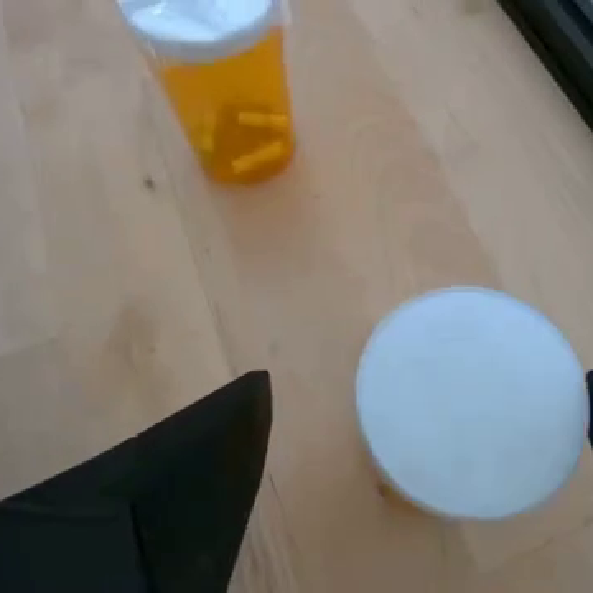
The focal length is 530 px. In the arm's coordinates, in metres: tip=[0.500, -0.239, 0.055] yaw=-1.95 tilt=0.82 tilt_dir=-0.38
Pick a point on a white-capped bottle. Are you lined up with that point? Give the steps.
White-capped bottle: pixel (470, 401)
Going straight down, the gripper lands at: (426, 389)
Error right in the image ≈ 0.007 m
Error up in the image ≈ -0.005 m
Image right, in the arm's axes = (cos(yaw), sin(yaw)) = (cos(-1.95), sin(-1.95)) = (-0.370, -0.929)
Image up, in the arm's axes = (-sin(yaw), cos(yaw)) = (0.929, -0.370)
Move = error right * image right + error up * image up = 0.007 * (-0.370, -0.929) + (-0.005) * (0.929, -0.370) = (-0.007, -0.005) m
New position = tip + move = (0.500, -0.239) + (-0.007, -0.005) = (0.493, -0.244) m
Distance to move = sqrt((-0.007)^2 + (-0.005)^2) = 0.009 m
Lined up (within 0.02 m)? 0.009 < 0.02, so yes
